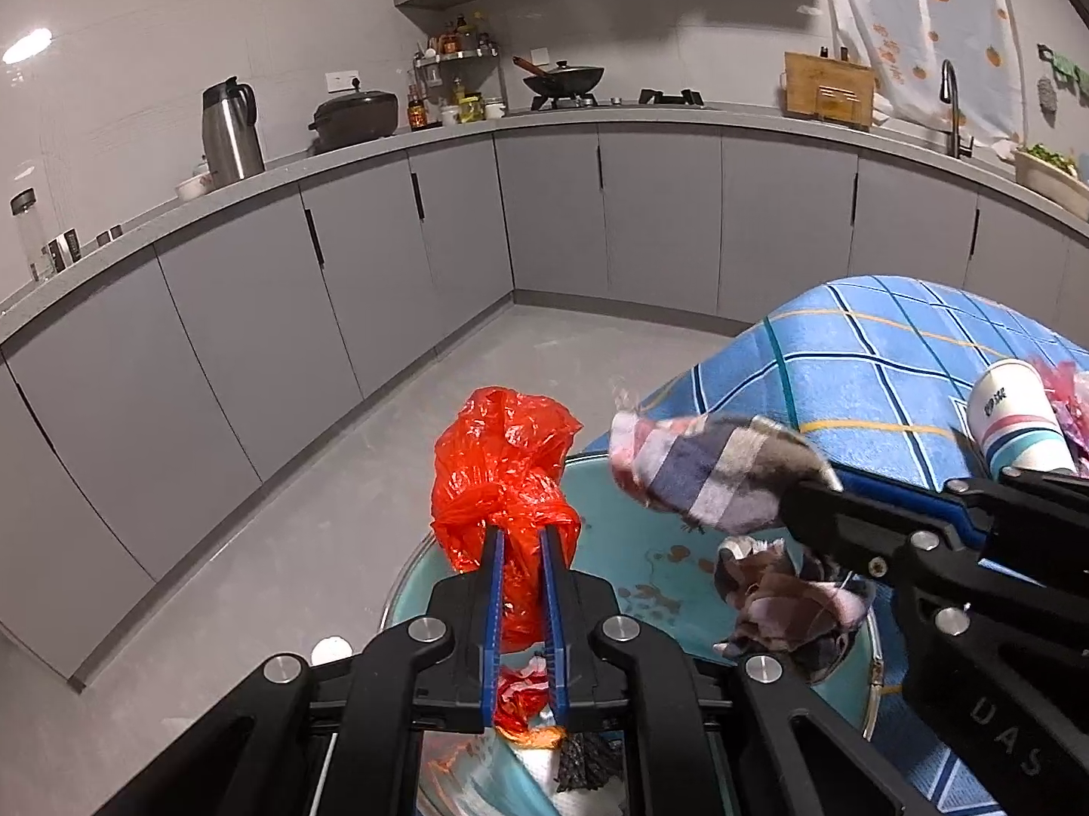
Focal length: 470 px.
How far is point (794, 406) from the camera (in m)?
0.253
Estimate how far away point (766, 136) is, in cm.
102.2
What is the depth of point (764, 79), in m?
1.249
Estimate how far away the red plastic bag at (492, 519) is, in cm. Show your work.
Actual size ~ 4.7 cm
Opposite edges: (432, 519), (579, 520)
Size in the image = sqrt((579 - 432)**2 + (520 - 519)**2) = 147 px
Distance from the camera = focal length * actual size / size in the image = 470 * 4.7 / 147 = 15.0 cm
